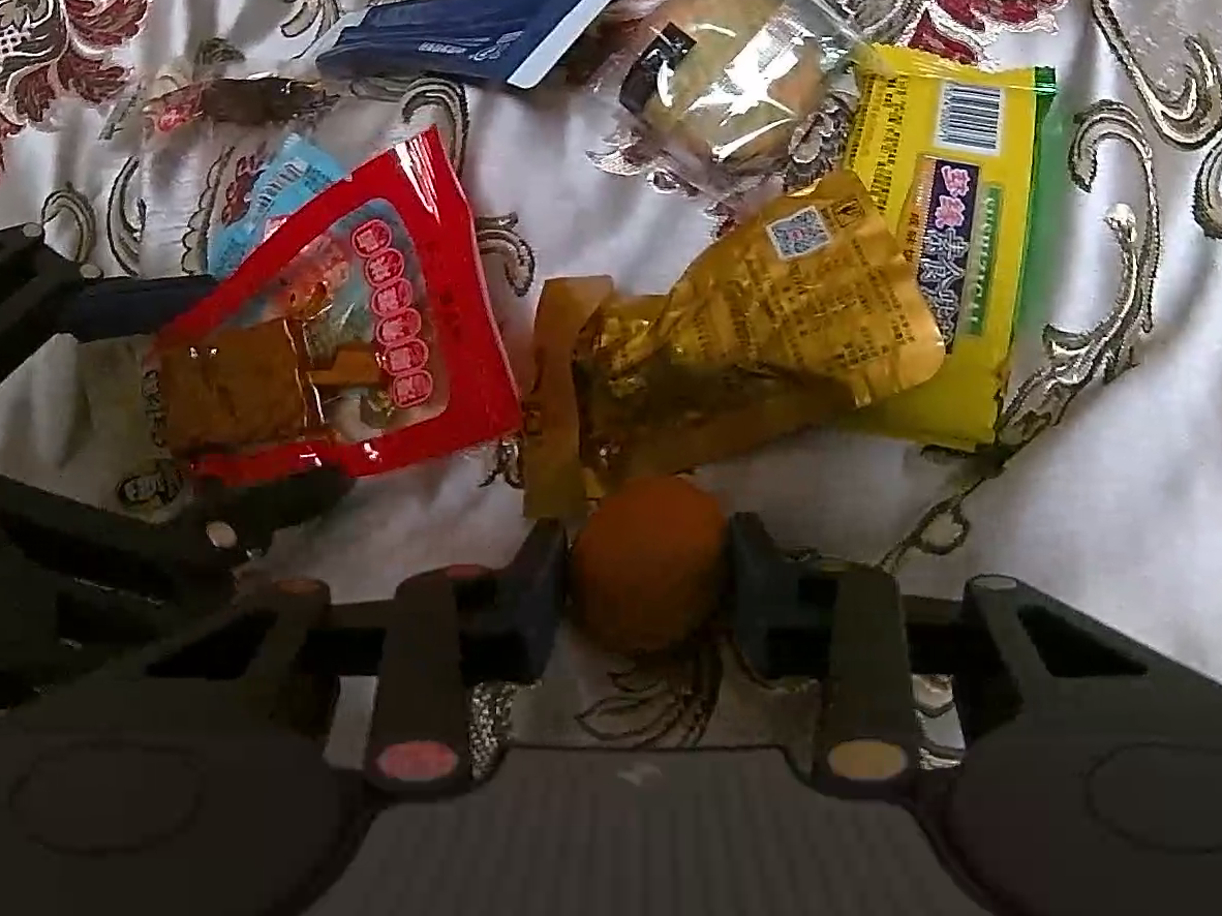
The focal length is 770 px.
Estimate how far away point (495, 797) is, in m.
0.052
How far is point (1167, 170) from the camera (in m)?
0.161
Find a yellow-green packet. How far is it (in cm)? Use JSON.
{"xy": [957, 215], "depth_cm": 17.3}
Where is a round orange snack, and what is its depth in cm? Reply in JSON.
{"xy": [647, 556], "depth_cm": 12.9}
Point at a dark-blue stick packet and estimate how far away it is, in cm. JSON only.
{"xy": [471, 44], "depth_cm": 20.4}
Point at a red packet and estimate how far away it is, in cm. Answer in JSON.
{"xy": [368, 298], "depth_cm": 19.4}
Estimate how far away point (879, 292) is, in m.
0.167
